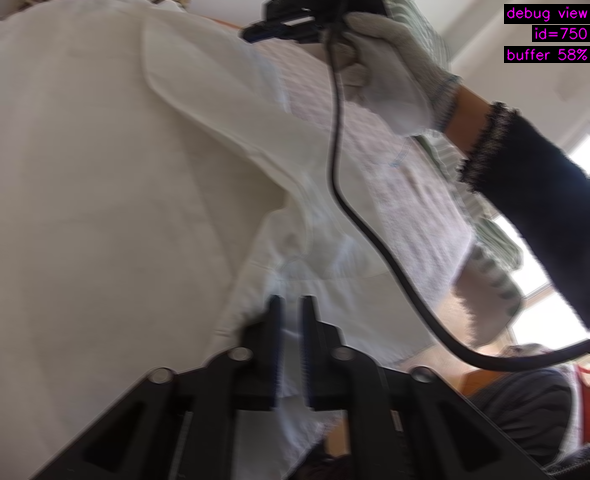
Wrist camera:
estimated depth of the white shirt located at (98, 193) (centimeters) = 9.4
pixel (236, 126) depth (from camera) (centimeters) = 16.3
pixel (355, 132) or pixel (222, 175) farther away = pixel (355, 132)
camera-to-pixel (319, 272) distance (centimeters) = 15.4
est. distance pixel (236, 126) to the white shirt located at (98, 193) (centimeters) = 10.3
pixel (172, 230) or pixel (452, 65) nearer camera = pixel (172, 230)
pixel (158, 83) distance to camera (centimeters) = 14.8
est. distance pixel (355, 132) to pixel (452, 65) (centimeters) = 118.4
